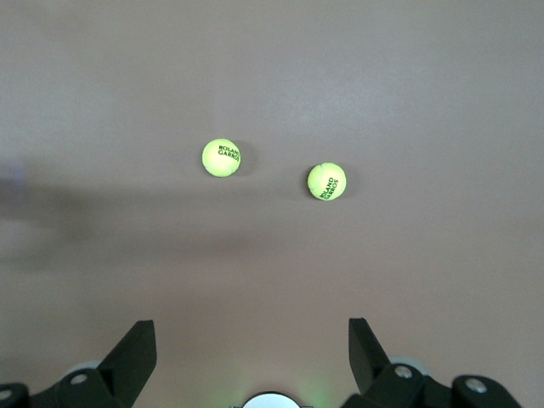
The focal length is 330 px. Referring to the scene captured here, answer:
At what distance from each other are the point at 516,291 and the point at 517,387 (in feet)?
0.736

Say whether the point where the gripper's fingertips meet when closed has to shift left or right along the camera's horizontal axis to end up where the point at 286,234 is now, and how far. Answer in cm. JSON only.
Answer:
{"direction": "right", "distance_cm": 3.5}

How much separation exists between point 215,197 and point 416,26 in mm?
480

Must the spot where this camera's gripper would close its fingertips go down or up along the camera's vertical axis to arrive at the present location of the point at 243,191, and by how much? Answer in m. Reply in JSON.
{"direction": "up", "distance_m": 0.086}

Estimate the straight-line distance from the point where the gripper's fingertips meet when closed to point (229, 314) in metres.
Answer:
0.559

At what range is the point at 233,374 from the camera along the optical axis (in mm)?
719

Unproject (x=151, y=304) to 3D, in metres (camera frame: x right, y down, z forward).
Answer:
(-0.257, 0.209, 0.689)

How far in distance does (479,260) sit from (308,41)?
544 millimetres

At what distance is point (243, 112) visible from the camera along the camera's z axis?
614 millimetres

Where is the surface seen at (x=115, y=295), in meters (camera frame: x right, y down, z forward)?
(-0.333, 0.189, 0.686)

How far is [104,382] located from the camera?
0.359 feet

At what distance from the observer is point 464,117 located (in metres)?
0.608

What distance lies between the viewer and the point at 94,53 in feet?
1.960

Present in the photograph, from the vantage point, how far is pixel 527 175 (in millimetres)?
626

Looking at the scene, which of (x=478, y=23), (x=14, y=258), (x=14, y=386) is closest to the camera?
(x=14, y=386)

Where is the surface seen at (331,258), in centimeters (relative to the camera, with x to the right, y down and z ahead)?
(11.7, 10.8, 66.5)

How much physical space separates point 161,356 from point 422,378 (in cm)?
73.1

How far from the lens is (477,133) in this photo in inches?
24.14

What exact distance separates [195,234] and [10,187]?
0.376 metres

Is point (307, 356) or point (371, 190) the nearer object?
point (371, 190)

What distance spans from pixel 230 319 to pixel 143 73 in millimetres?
514

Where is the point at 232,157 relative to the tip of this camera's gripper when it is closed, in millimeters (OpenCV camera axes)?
(-62, -143, 414)

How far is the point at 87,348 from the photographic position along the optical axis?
712mm

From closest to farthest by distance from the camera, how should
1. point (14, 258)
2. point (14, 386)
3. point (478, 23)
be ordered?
point (14, 386)
point (478, 23)
point (14, 258)

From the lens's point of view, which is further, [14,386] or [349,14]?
[349,14]

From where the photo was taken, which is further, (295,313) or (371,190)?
(295,313)

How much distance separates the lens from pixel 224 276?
0.675m
